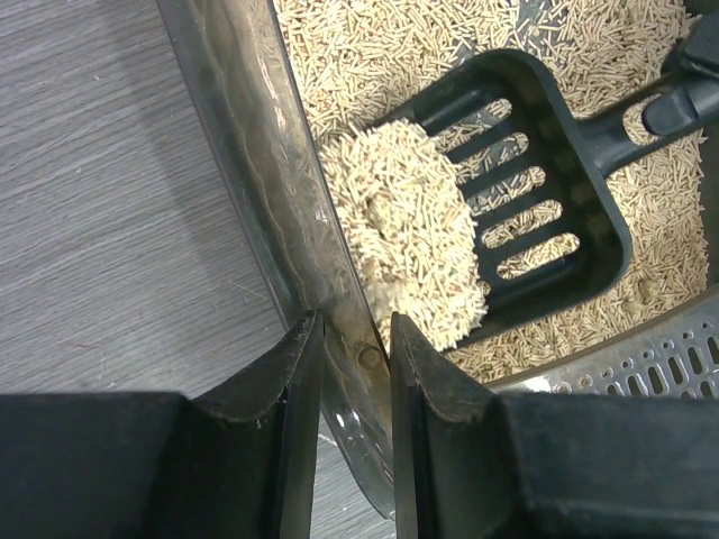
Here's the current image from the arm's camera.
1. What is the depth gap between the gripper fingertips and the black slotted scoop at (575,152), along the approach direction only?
5.4 centimeters
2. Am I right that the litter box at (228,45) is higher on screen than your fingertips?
yes
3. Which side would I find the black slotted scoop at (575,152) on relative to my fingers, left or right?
right
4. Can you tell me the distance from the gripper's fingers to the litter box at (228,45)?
9.7 centimeters
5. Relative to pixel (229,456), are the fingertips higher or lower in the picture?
higher
